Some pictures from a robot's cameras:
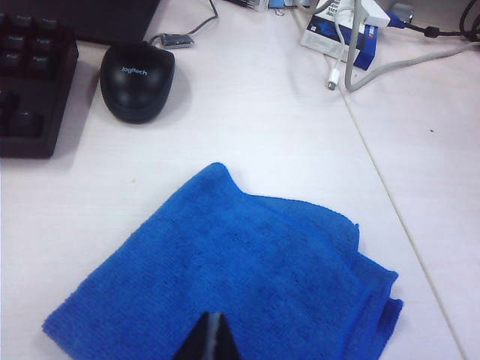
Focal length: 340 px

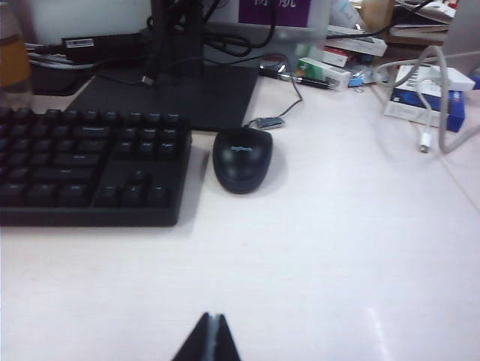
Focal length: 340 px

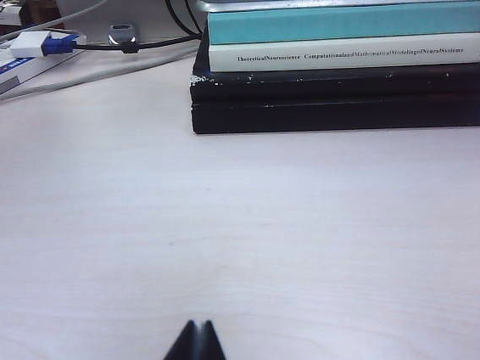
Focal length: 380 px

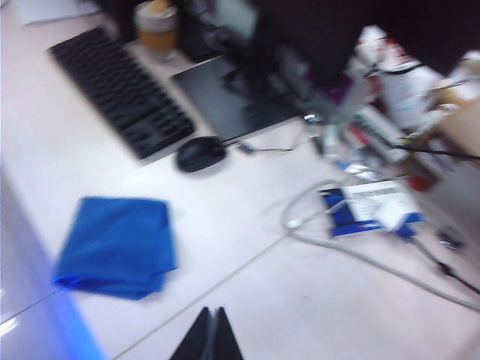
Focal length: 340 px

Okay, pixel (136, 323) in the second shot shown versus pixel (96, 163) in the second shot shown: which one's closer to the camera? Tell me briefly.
Pixel (136, 323) in the second shot shown, by the look of it.

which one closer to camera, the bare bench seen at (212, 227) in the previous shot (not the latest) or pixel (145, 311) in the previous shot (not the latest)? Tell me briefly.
Pixel (145, 311) in the previous shot (not the latest) is closer.

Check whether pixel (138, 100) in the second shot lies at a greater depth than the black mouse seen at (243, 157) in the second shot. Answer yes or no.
Yes.

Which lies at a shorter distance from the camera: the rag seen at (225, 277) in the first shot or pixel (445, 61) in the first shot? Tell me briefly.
The rag seen at (225, 277) in the first shot is closer.

